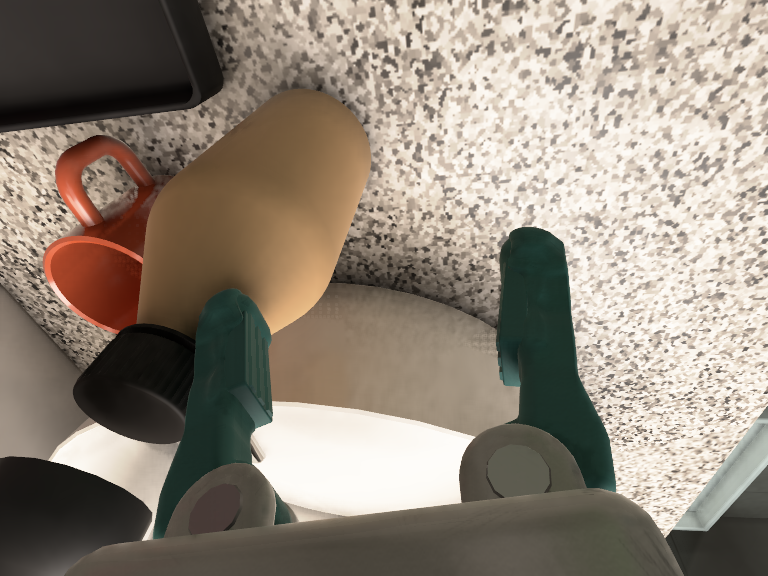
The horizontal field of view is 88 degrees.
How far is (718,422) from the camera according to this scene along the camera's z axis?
15.28 inches

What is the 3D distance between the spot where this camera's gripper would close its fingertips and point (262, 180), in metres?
0.060

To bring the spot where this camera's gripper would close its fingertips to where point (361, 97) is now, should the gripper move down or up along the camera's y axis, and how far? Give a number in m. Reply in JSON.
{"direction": "up", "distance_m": 0.110}

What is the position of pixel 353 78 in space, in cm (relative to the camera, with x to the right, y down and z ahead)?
(-1.7, -11.8, 22.6)

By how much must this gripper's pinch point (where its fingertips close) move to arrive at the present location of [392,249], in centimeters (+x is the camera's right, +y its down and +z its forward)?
(0.8, -2.8, 17.3)

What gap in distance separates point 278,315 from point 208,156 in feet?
0.221

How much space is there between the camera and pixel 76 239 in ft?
0.680

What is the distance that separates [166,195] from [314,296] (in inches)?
2.55

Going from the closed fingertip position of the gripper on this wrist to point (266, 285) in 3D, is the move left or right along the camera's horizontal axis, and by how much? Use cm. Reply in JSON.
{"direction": "left", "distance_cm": 3.8}

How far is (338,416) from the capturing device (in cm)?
42.4

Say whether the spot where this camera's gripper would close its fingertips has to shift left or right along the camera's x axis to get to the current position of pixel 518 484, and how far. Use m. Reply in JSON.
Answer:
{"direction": "right", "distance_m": 0.022}

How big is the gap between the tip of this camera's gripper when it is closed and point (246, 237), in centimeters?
4.8

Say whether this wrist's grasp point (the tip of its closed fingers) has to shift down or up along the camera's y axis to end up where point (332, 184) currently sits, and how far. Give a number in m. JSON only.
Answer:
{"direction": "up", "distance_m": 0.045}

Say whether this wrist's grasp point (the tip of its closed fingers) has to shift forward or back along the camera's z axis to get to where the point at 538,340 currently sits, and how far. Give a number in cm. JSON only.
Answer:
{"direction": "back", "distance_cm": 4.2}

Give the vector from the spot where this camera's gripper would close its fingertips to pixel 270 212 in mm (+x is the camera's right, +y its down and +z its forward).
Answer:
(-38, -26, 17)

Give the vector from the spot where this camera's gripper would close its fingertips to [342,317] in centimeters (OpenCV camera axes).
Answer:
(-2.6, 2.0, 15.1)

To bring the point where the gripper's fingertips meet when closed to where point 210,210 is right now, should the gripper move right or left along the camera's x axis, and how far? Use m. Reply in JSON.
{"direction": "left", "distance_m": 0.056}

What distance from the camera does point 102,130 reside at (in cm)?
25.9

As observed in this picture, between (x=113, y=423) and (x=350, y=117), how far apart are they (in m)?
0.183

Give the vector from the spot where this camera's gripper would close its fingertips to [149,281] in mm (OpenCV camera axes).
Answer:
(-73, -2, 5)
